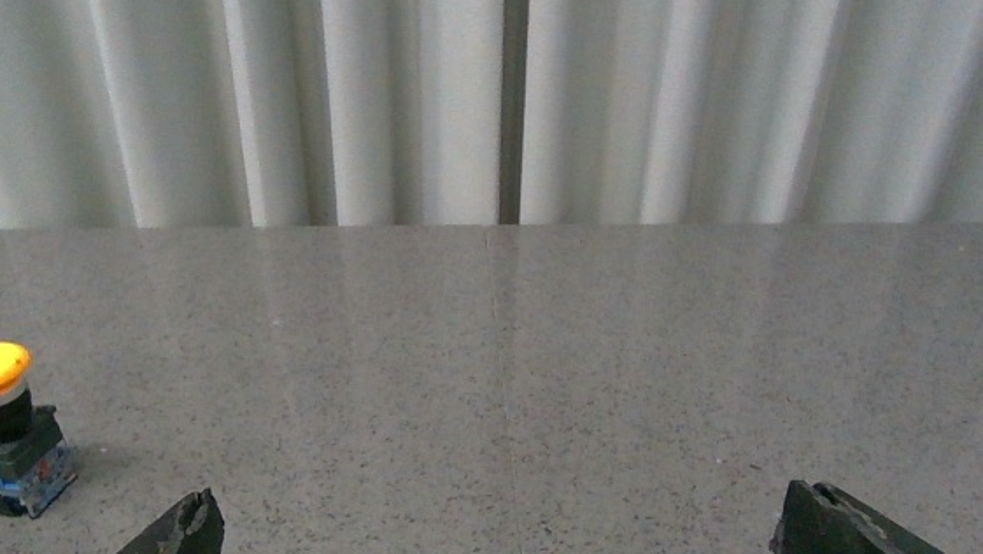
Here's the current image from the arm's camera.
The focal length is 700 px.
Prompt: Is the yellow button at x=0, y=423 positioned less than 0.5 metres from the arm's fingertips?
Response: Yes.

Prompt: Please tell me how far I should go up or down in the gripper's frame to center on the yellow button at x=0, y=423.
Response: Down: 0.112 metres.

